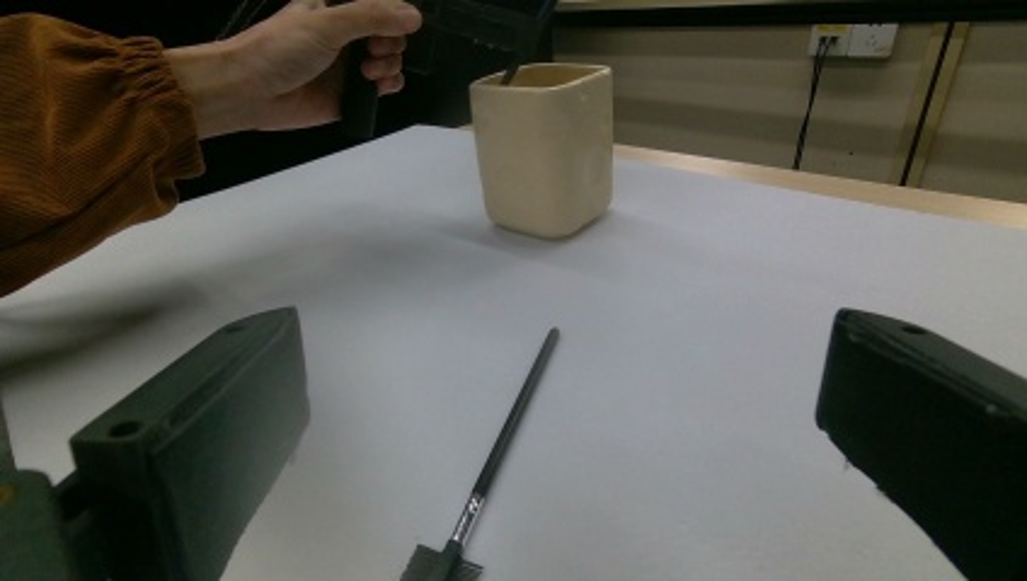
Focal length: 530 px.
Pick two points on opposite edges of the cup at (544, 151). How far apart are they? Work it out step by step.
Physical span: about 9.7 cm
Edge pixels: (478, 151), (611, 151)
Apparent span = 611 - 478 = 133 px
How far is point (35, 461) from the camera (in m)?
0.25
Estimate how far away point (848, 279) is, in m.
0.31
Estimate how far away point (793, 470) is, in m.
0.20
